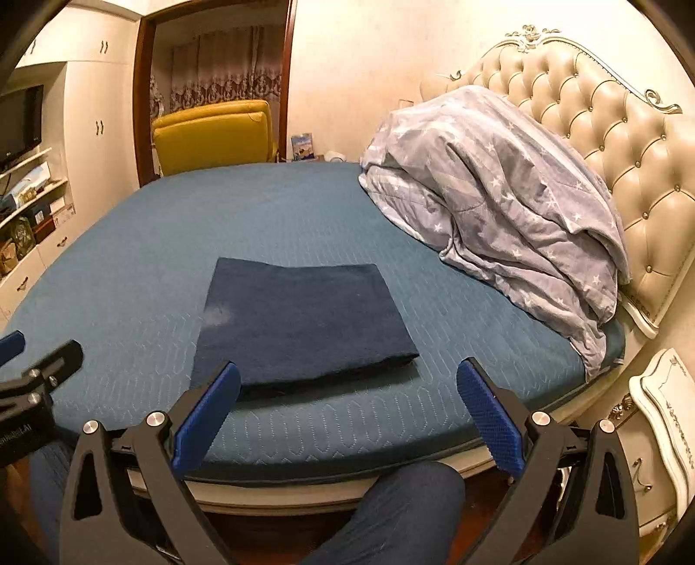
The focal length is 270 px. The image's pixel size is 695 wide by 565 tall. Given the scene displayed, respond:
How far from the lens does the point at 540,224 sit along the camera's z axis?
50.8 centimetres

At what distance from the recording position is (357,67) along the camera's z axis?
5.770 feet

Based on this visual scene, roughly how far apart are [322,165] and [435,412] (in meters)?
1.53

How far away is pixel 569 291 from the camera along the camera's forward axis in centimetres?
45.2

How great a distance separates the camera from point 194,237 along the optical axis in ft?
2.25

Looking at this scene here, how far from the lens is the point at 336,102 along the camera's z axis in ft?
6.36

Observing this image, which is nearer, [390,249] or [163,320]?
[163,320]

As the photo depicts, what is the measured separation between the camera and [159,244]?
2.104 ft

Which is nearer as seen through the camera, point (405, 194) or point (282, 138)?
point (405, 194)

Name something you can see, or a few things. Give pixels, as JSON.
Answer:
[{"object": "knee", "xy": [391, 513]}]

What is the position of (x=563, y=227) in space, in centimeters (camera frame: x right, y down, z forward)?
(51.0, -14.3, 48.1)

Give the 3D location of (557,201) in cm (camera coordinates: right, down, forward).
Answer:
(52.2, -21.6, 50.3)

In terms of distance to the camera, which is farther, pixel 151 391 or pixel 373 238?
pixel 373 238

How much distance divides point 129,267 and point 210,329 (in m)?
0.44

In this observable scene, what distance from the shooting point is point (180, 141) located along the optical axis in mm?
1300

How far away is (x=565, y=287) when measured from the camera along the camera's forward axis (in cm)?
45.9

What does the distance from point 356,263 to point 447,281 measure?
0.708ft

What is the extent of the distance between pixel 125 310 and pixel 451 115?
37.26 inches
